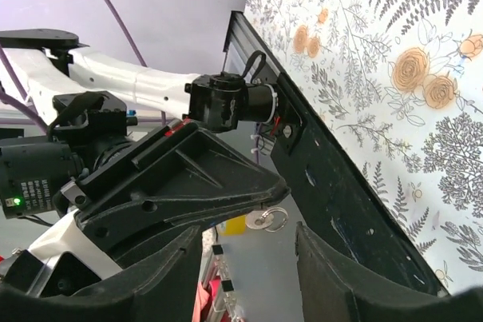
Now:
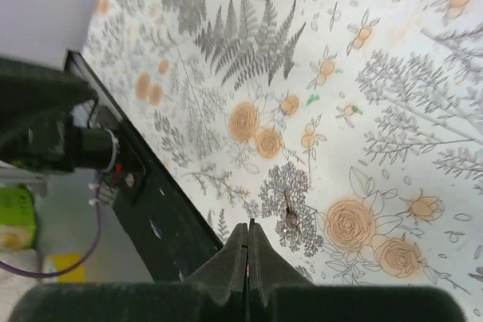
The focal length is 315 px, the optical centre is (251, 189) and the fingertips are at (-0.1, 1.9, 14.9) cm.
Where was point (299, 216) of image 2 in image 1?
[470, 173]
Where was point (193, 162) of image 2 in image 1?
[350, 114]
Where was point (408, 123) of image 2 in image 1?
out of view
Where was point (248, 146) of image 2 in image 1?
[414, 96]
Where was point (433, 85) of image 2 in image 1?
out of view
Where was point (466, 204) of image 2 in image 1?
out of view
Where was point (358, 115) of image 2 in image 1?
out of view
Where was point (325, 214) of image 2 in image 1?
out of view
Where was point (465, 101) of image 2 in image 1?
out of view
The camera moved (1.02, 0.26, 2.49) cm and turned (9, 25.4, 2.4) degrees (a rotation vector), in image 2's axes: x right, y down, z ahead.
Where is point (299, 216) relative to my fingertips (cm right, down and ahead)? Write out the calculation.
In image 1: (470, 173)
Lens distortion: small
Corrected for the turn = (470, 173) rotated by (-9, -25.4, -2.4) degrees = (304, 217)
Shift in x = 304 - 299 = 5 px, too small to triangulate
Estimated depth ≈ 26.9 cm
Right of the camera = (x - centre x) × depth / focal length = (299 - 251) × 26.9 / 315 = 4.1 cm
Down from the camera = (y - centre y) × depth / focal length = (216 - 189) × 26.9 / 315 = 2.3 cm
From the fingertips = (right, down, depth) - fingertips = (4.1, 2.3, 26.9) - (-0.1, 1.9, 14.9) = (4.2, 0.4, 12.0) cm
Between the fingers? no
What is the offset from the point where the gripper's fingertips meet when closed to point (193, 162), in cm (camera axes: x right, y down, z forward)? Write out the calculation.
In image 1: (350, 114)
Lens distortion: small, but there's too little parallax to triangulate reliably
Estimated depth ≈ 36.6 cm
Right of the camera = (x - centre x) × depth / focal length = (193 - 251) × 36.6 / 315 = -6.7 cm
Down from the camera = (y - centre y) × depth / focal length = (162 - 189) × 36.6 / 315 = -3.1 cm
From the fingertips = (right, down, depth) - fingertips = (-6.7, -3.1, 36.6) - (-0.1, 1.9, 14.9) = (-6.6, -5.0, 21.7) cm
Between the fingers? no
